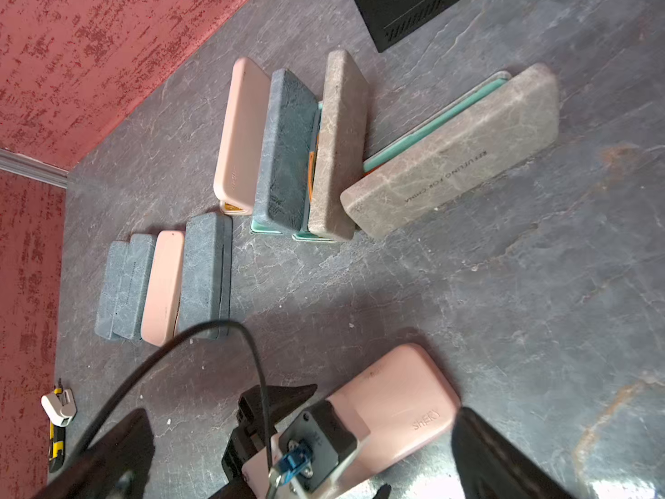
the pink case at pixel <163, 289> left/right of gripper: left
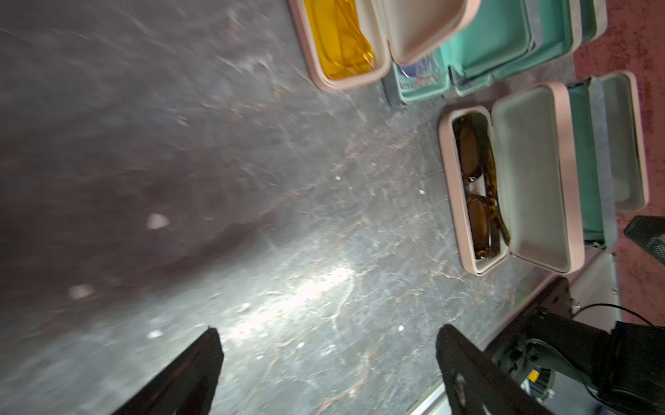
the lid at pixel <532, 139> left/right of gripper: right
